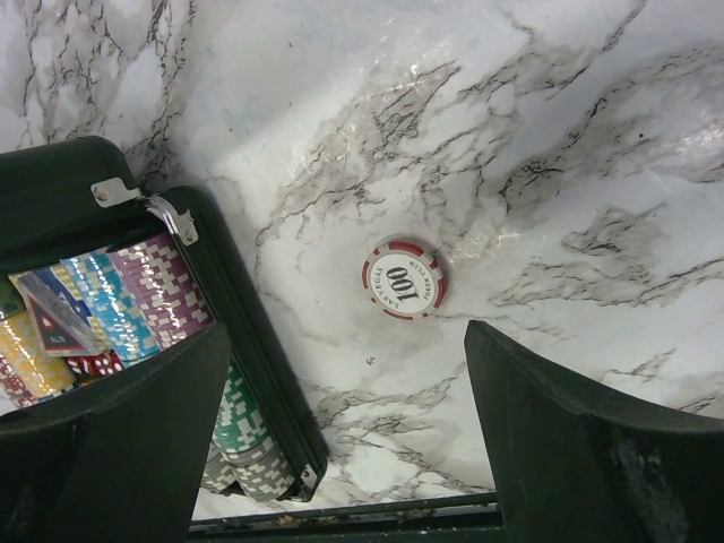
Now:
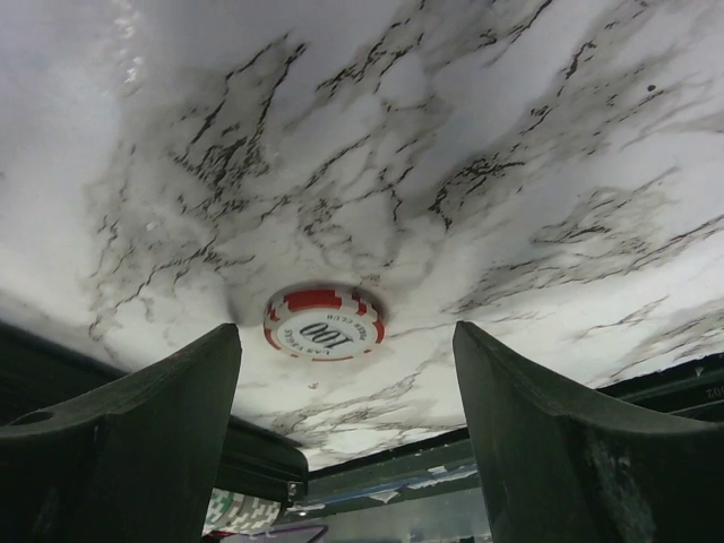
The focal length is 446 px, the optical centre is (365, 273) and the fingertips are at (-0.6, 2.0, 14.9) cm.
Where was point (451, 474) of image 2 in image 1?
out of view
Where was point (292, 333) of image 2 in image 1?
[381, 272]
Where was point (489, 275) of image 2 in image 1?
[529, 270]
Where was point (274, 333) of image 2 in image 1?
[370, 267]
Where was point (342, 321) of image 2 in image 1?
[418, 271]
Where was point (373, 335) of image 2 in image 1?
[434, 295]
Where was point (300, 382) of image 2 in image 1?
[362, 352]
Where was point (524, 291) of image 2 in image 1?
[553, 298]
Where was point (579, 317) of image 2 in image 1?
[597, 350]
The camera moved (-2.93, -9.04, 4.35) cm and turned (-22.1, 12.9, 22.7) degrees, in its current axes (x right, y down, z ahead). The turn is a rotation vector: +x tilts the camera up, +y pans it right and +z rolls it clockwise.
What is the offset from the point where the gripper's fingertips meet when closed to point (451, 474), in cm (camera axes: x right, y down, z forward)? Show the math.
In image 1: out of view, so can't triangulate
Depth by eye ≈ 35.5 cm
Right of the camera ≈ 7.0 cm
Down from the camera ≈ 16.1 cm
From the fingertips = (right, down, depth) − fingertips = (7.0, 16.1, 35.5) − (-0.6, 2.0, 14.9) = (7.6, 14.1, 20.6) cm
If I closed now, would that point be between the fingertips? no
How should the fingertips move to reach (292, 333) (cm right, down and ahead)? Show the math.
In image 1: (381, 272)
Lens distortion: small
With the camera's turn undone = (381, 272) rotated by (22.1, -12.9, -22.7) degrees = (240, 107)
Disparity in y = 107 − 333 = -226 px
Pixels from centre = 107 − 273 = -166 px
Depth = (focal length × move down − pixels from centre × move ahead) ÷ disparity = (446 × (-9.04) − (-166) × 4.35) ÷ (-226) = (-4031.84 − (-722.1)) ÷ (-226) = -3309.74 ÷ (-226) = 14.6 cm
Right of the camera = (x − centre x) × depth ÷ focal length = (292 − 365) × 14.6 ÷ 446 = -2.4 cm
Down from the camera = (y − centre y) × depth ÷ focal length = (333 − 273) × 14.6 ÷ 446 = 2.0 cm
From the fingertips = (right, down, depth) − fingertips = (-2.4, 2.0, 14.6) − (-0.6, 2.0, 14.9) = (-1.8, 0.0, -0.3) cm
If I closed now, would that point be between the fingertips? yes
